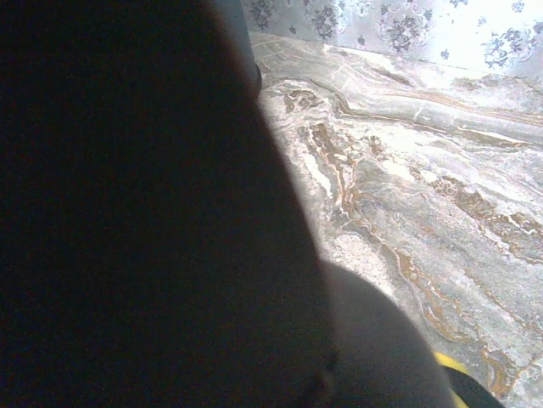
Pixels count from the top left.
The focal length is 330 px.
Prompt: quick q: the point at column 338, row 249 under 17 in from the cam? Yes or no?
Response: Yes

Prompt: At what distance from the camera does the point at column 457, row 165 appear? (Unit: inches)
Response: 13.5 in

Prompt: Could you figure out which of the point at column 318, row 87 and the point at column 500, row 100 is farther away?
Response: The point at column 318, row 87

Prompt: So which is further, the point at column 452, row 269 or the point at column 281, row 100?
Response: The point at column 281, row 100

